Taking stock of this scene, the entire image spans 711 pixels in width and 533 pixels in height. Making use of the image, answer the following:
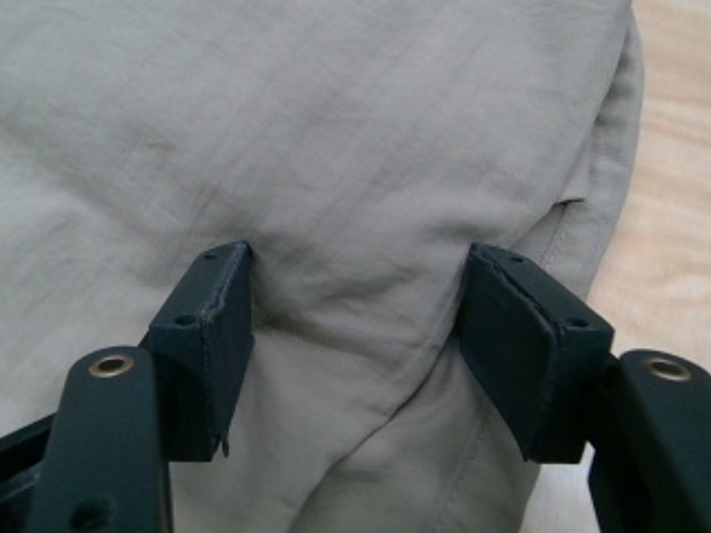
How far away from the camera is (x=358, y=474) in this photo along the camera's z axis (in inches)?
3.36

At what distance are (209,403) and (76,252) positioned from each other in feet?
0.18

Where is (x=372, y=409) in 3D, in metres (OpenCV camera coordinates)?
(0.003, 0.026, 0.090)

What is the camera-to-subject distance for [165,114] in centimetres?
11.4

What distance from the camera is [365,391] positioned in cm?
9.1

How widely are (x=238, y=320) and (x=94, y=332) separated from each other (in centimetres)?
3.3

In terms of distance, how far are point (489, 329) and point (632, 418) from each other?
0.094ft

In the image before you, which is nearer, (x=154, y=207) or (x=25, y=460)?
(x=25, y=460)

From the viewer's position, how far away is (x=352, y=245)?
0.328ft

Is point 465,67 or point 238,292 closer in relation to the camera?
point 238,292

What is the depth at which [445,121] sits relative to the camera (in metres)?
0.11

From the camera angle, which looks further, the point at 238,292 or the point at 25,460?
the point at 238,292

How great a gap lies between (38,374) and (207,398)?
1.80 inches

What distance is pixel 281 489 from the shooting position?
8.3cm

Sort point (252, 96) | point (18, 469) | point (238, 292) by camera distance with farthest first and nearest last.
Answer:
1. point (252, 96)
2. point (238, 292)
3. point (18, 469)

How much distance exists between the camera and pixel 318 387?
92 mm

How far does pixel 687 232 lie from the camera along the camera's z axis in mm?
131

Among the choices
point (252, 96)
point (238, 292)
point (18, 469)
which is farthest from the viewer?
point (252, 96)

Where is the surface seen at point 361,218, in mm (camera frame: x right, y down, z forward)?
(1, -10, 102)

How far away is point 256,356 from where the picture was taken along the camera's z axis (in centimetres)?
9.5

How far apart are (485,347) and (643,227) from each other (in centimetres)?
7.0

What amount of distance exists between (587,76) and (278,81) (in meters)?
0.08

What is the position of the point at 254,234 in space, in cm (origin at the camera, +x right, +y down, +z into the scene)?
(-2.2, -0.7, 10.3)
